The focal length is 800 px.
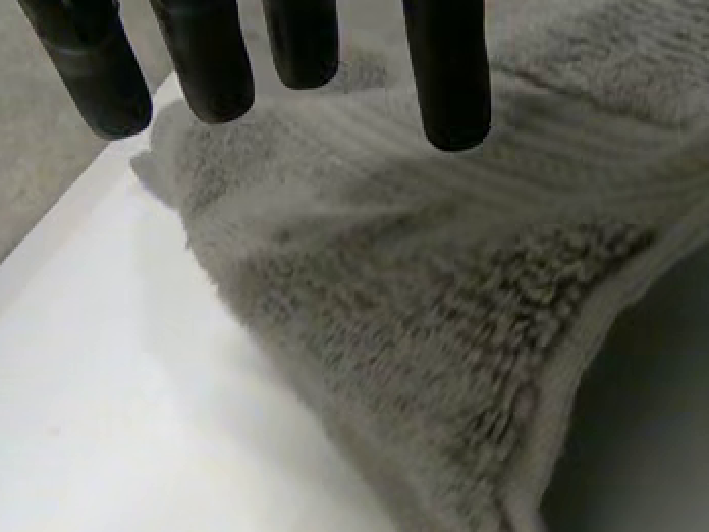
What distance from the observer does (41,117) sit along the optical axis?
0.649 meters

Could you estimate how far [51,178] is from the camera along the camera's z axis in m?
0.653

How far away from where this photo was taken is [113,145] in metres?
0.647

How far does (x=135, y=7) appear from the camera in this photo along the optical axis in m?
0.679

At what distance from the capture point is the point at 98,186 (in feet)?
1.973

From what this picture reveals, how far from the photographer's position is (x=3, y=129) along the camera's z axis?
63.6cm

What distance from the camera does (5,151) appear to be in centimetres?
63.7

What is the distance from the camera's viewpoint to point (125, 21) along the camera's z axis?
2.220ft

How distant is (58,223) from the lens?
607 mm
